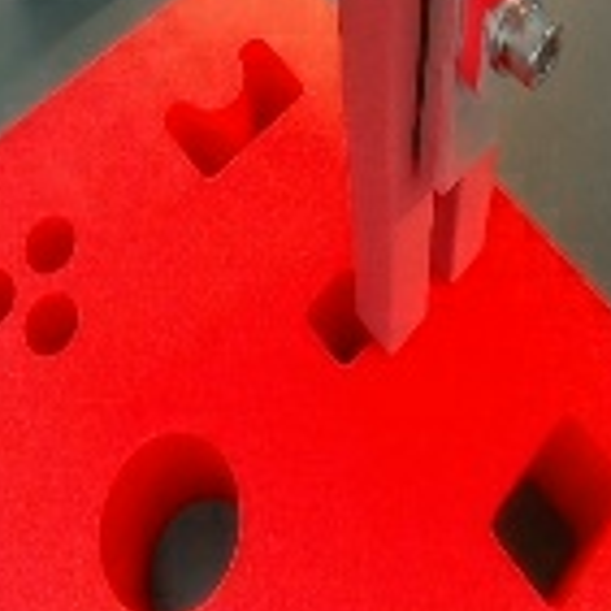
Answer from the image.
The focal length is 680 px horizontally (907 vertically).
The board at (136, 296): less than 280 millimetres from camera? Yes
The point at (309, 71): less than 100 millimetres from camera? No
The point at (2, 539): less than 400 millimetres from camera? Yes
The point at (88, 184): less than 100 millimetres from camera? No
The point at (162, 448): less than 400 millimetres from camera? Yes
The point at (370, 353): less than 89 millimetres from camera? No
